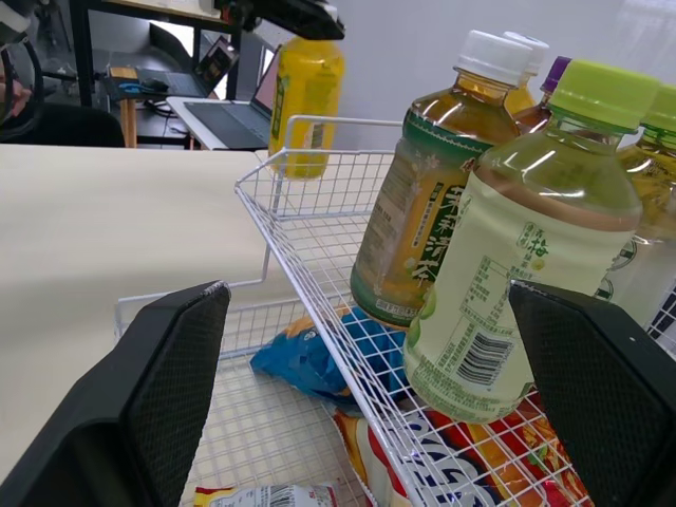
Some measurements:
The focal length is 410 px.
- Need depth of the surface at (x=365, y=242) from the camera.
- 23.1cm.
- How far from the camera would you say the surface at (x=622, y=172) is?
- 14.1cm.
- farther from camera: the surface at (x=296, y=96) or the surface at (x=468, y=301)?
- The surface at (x=296, y=96).
